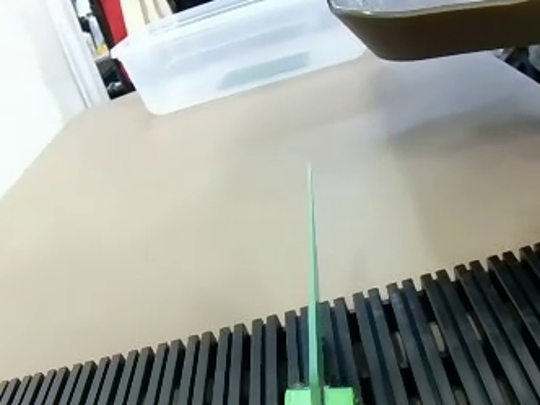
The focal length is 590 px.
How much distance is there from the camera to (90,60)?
220.7 centimetres

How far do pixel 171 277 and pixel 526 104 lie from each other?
1.000ft

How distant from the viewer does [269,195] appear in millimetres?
424

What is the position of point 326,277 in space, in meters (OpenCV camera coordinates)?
(0.029, 0.039, 0.305)

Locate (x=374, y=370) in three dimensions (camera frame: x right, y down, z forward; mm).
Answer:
(41, 66, 222)

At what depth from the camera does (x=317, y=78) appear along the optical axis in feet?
2.240

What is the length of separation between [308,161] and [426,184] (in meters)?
0.119

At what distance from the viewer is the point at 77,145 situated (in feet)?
2.532

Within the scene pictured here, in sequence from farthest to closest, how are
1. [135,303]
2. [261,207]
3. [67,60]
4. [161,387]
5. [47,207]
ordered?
[67,60]
[47,207]
[261,207]
[135,303]
[161,387]

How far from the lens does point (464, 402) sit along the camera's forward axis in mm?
196

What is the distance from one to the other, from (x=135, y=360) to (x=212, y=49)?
1.633ft

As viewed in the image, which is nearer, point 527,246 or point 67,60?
point 527,246

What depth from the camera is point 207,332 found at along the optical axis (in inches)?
10.85

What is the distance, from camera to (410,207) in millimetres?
344

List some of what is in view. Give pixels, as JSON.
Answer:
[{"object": "board", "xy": [490, 7]}]

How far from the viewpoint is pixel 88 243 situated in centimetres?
45.3

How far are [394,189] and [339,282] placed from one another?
0.101 metres

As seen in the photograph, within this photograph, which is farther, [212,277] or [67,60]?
[67,60]
